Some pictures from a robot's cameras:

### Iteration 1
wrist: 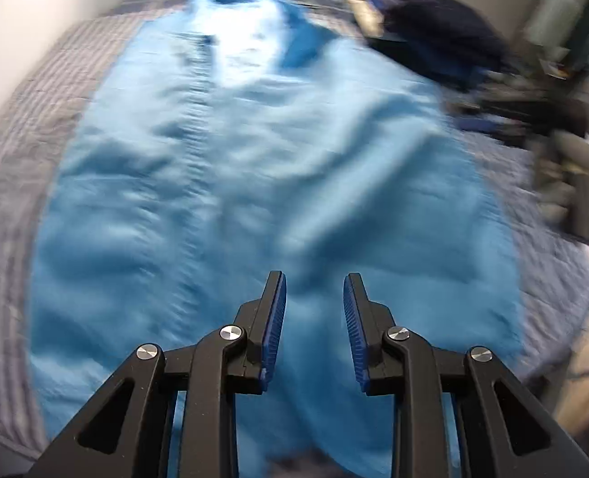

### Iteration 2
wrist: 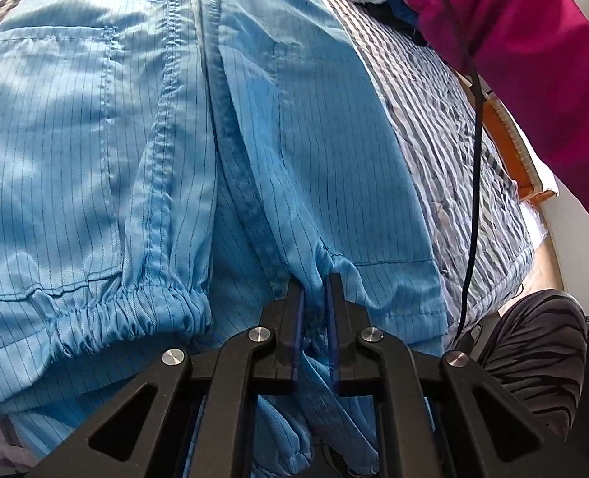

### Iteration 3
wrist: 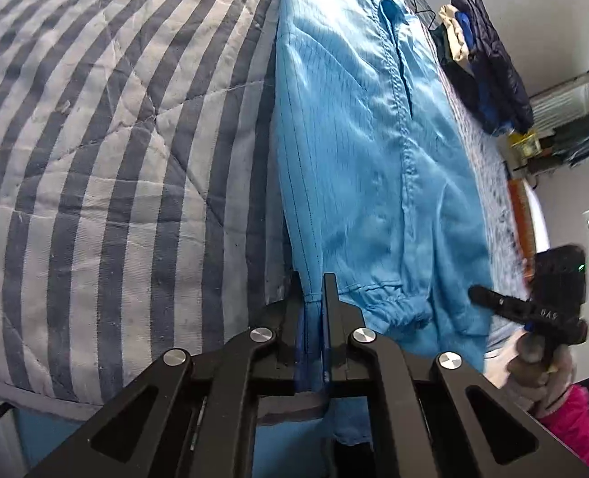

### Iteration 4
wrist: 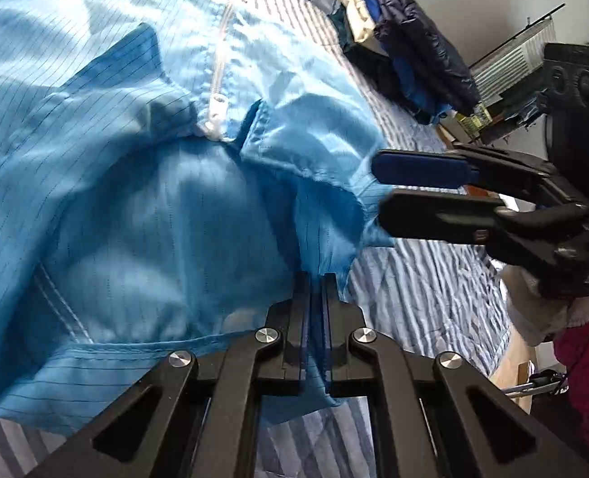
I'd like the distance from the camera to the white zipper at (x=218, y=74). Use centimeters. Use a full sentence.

From where the picture was taken, the white zipper at (x=218, y=74) is about 13.6 centimeters away.

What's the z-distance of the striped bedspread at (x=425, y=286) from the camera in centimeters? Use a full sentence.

The picture puts the striped bedspread at (x=425, y=286) at a depth of 26.1 centimeters.

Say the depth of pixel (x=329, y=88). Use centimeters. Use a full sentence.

The depth of pixel (x=329, y=88) is 19.1 centimeters.

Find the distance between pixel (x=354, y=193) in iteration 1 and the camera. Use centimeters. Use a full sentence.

Pixel (x=354, y=193) in iteration 1 lies at roughly 24.7 centimeters from the camera.

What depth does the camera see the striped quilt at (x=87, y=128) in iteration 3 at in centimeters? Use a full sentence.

The striped quilt at (x=87, y=128) in iteration 3 lies at roughly 9.0 centimeters from the camera.

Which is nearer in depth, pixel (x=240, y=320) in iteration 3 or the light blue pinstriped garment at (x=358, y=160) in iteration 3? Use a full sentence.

Comparing pixel (x=240, y=320) in iteration 3 and the light blue pinstriped garment at (x=358, y=160) in iteration 3, the smaller distance from the camera belongs to pixel (x=240, y=320) in iteration 3.

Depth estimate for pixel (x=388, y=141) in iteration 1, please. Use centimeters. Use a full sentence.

Looking through the camera, pixel (x=388, y=141) in iteration 1 is about 28.7 centimeters away.

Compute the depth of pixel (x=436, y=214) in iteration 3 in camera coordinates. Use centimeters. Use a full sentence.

The estimated depth of pixel (x=436, y=214) in iteration 3 from the camera is 23.8 centimeters.

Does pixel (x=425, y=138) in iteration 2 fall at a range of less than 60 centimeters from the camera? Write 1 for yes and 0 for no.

1

